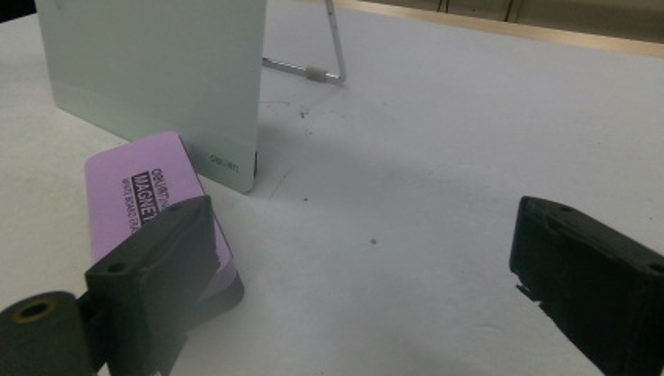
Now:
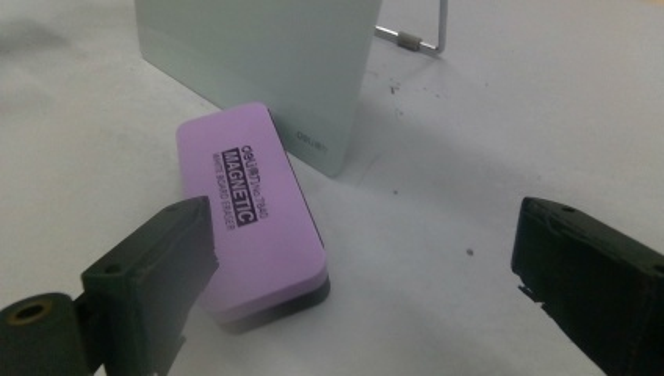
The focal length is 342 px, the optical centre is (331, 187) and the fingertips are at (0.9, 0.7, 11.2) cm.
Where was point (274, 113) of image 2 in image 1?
[186, 140]
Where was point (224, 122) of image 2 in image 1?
[134, 151]
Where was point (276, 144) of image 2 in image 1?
[186, 166]
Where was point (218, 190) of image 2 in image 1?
[126, 210]
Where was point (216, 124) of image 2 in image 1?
[126, 153]
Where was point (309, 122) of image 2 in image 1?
[218, 145]
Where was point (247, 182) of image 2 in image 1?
[156, 200]
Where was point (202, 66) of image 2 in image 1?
[116, 107]
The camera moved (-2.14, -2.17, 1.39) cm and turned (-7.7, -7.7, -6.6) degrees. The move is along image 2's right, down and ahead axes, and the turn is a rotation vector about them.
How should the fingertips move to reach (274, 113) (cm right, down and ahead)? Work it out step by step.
In image 1: (186, 140)
Lens distortion: small
With the camera's turn undone = (186, 140) rotated by (7.7, 7.7, 6.6) degrees = (243, 82)
Shift in x = 243 − 274 = -31 px
Pixels from centre = 243 − 331 = -88 px
Depth = (focal length × move right − pixels from centre × move ahead) ÷ shift = (342 × (-2.14) − (-88) × 1.39) ÷ (-31) = (-731.88 − (-122.32)) ÷ (-31) = -609.56 ÷ (-31) = 19.7 cm
Right of the camera = (x − centre x) × depth ÷ focal length = (274 − 331) × 19.7 ÷ 342 = -3.3 cm
Down from the camera = (y − centre y) × depth ÷ focal length = (113 − 187) × 19.7 ÷ 342 = -4.3 cm
From the fingertips = (right, down, depth) − fingertips = (-3.3, -4.3, 19.7) − (0.9, 0.7, 11.2) = (-4.2, -5.0, 8.5) cm
Between the fingers? no
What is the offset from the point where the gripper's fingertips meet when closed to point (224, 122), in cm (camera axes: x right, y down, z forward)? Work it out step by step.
In image 1: (134, 151)
Lens distortion: small
With the camera's turn undone = (134, 151) rotated by (7.7, 7.7, 6.6) degrees = (194, 88)
Shift in y = 88 − 122 = -34 px
Pixels from centre = 88 − 187 = -99 px
Depth = (focal length × move down − pixels from centre × move ahead) ÷ shift = (342 × (-2.17) − (-99) × 1.39) ÷ (-34) = (-742.14 − (-137.61)) ÷ (-34) = -604.53 ÷ (-34) = 17.8 cm
Right of the camera = (x − centre x) × depth ÷ focal length = (224 − 331) × 17.8 ÷ 342 = -5.6 cm
Down from the camera = (y − centre y) × depth ÷ focal length = (122 − 187) × 17.8 ÷ 342 = -3.4 cm
From the fingertips = (right, down, depth) − fingertips = (-5.6, -3.4, 17.8) − (0.9, 0.7, 11.2) = (-6.5, -4.1, 6.6) cm
Between the fingers? no
